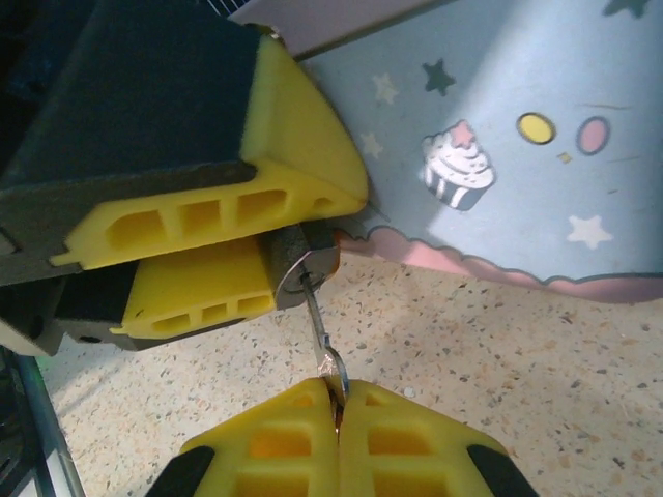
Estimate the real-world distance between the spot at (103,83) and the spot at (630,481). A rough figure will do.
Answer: 0.15 m
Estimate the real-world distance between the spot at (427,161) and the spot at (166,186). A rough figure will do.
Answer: 0.05 m
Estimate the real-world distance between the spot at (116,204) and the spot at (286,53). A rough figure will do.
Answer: 0.05 m
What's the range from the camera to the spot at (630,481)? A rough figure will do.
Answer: 0.10 m
